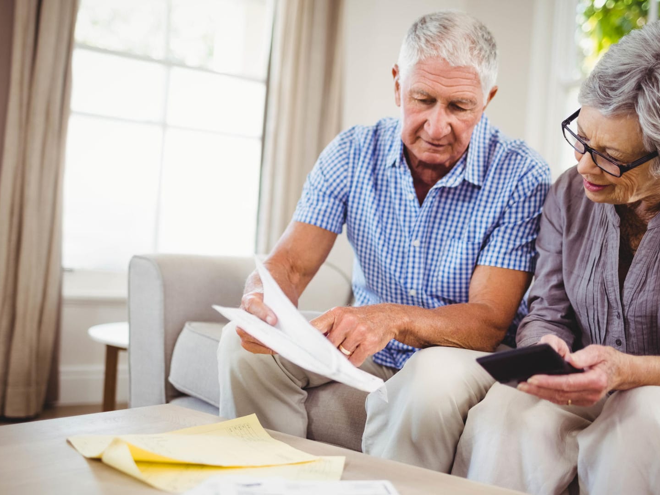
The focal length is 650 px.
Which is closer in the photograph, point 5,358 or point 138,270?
point 138,270

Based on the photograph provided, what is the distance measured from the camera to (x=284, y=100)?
332 cm

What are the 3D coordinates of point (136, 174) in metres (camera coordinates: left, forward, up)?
(0.94, 3.18, 0.35)

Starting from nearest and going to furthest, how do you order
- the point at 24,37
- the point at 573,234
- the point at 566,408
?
1. the point at 566,408
2. the point at 573,234
3. the point at 24,37

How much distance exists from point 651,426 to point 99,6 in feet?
9.64

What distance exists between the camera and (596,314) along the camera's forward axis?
4.04 ft

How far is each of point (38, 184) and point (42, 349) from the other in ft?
2.24

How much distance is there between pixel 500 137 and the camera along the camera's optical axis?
1.63 metres

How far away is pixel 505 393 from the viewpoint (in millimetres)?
1096

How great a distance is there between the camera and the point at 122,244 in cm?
316

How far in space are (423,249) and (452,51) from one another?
0.46m

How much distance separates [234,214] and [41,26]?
1.26m

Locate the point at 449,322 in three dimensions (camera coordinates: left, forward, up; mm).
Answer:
(-237, 1280, -149)

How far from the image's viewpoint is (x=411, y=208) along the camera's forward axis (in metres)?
1.57

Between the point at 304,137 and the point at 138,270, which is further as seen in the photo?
the point at 304,137

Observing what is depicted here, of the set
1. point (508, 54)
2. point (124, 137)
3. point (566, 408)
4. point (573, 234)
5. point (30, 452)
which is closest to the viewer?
point (30, 452)

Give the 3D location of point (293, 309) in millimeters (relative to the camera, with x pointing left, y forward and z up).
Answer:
(49, 874, -83)

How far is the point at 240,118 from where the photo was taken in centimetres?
344

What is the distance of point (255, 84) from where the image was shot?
346 centimetres

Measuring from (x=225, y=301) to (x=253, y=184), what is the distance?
5.21ft

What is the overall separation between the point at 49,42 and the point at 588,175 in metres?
2.33

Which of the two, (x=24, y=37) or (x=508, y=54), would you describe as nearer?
(x=24, y=37)

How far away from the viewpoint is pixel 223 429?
0.96 metres
